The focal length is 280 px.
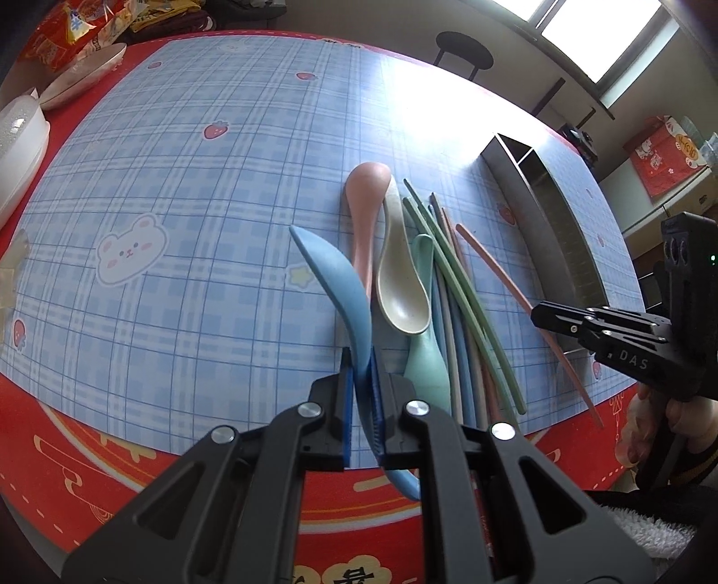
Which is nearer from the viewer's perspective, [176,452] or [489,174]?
[176,452]

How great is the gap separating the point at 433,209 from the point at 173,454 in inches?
11.08

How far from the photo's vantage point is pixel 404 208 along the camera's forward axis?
231mm

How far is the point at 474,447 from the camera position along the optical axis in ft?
0.213

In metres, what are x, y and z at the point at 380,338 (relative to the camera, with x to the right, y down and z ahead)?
(0.014, 0.033, 0.183)

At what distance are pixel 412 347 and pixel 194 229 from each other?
0.176 metres

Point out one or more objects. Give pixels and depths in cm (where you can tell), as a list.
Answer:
- stool (464, 46)
- blue spoon (334, 279): 10.1 cm
- window (601, 32)

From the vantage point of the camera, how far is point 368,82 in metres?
0.311

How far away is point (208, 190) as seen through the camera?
0.186m

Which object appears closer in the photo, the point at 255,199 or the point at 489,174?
the point at 255,199

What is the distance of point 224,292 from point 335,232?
0.091 m

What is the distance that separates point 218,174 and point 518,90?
1.549 meters

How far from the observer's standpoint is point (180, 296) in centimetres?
15.4

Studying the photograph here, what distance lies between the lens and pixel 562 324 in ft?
0.527

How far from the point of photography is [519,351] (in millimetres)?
213

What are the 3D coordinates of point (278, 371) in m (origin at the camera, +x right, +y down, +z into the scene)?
(-0.049, 0.050, 0.157)

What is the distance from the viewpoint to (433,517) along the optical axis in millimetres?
42

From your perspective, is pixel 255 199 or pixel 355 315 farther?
pixel 255 199
